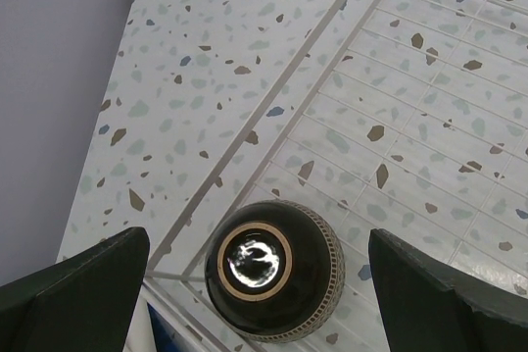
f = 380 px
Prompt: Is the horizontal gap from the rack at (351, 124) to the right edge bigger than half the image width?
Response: No

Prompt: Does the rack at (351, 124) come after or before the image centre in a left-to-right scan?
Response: After

